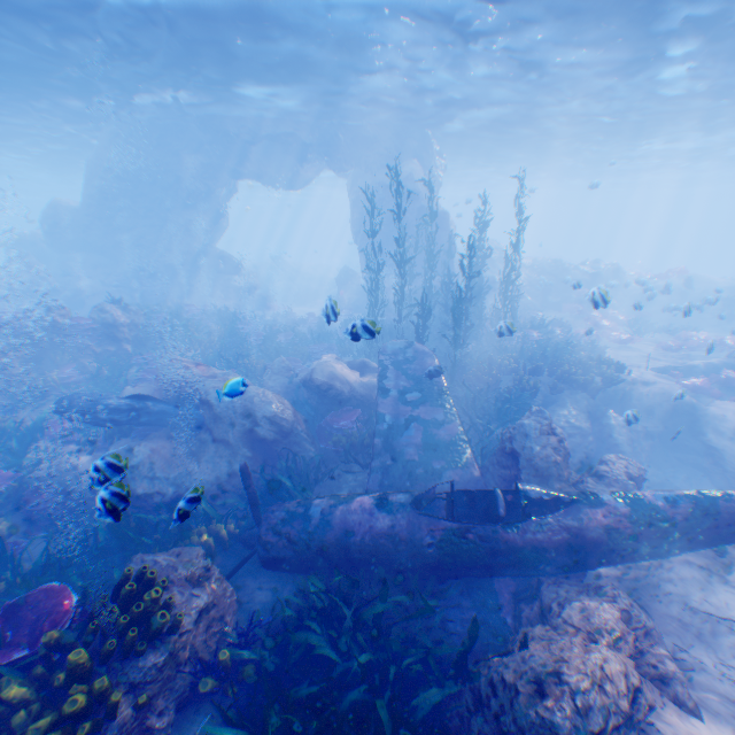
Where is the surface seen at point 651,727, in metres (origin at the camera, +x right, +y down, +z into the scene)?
(3.17, 4.02, 4.10)

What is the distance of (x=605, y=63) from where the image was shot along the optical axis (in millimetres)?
15438

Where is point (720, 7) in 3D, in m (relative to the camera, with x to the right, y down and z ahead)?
(11.20, -11.42, 11.66)

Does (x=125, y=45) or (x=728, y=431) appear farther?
(x=125, y=45)

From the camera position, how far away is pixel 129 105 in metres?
20.0

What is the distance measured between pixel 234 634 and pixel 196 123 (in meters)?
26.6

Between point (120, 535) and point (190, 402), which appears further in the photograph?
point (190, 402)

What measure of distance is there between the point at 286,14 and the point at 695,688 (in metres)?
18.5

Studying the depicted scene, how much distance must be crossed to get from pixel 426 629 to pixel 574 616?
84.3 inches

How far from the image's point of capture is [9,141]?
27.6 metres

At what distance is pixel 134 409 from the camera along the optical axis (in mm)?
10203

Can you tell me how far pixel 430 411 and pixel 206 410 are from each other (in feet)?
20.5

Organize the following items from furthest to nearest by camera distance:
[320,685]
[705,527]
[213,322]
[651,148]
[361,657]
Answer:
[651,148], [213,322], [705,527], [361,657], [320,685]

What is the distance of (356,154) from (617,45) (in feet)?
49.0

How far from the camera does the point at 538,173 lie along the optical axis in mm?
42500

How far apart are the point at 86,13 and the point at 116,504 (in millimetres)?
16539

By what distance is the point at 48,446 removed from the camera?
10930 millimetres

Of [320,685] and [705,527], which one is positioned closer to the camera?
[320,685]

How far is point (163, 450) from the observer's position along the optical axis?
9.86 metres

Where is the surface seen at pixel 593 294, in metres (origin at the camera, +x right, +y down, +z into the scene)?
(5.52, -1.78, 8.98)

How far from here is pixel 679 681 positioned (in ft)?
14.5

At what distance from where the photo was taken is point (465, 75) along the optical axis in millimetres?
16484

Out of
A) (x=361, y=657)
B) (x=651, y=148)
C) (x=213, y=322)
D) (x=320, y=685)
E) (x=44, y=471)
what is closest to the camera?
(x=320, y=685)
